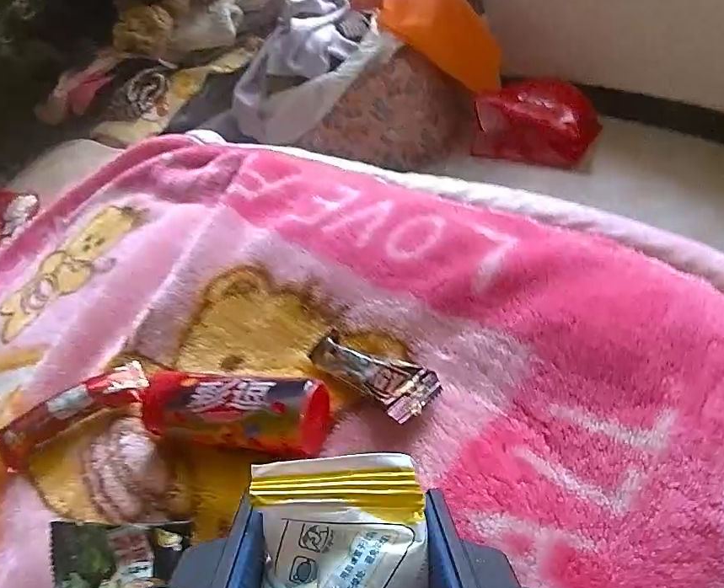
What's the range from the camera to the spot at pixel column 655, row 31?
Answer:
~106.8 cm
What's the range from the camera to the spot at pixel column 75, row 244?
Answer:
~55.1 cm
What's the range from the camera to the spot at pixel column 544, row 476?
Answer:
~17.3 cm
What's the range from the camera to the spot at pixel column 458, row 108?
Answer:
~142.3 cm
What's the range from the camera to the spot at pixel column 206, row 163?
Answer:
~54.2 cm
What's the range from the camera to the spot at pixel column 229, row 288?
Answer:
~31.6 cm
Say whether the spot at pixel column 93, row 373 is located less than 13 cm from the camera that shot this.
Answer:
No
